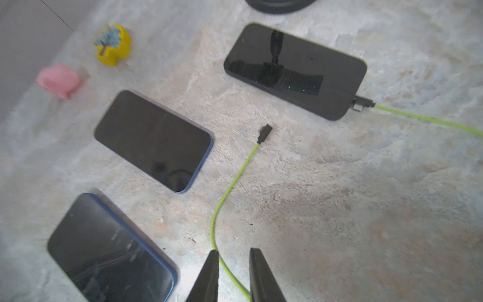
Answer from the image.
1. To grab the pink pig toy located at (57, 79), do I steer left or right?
Left
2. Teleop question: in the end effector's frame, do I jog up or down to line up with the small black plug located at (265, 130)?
Up
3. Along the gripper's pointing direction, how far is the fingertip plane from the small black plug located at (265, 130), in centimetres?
11.2 centimetres
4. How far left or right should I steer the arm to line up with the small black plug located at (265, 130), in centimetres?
3.2 centimetres to the right
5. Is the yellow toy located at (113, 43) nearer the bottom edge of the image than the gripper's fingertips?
No
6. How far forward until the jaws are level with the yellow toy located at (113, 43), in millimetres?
228 millimetres
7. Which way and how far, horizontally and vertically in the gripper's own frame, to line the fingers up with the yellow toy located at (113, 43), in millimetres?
178 millimetres to the left, 120 millimetres up
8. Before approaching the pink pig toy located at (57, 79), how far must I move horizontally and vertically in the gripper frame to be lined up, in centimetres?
24.4 centimetres to the left, 7.8 centimetres up
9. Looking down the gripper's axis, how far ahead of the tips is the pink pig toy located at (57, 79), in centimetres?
19.1 centimetres
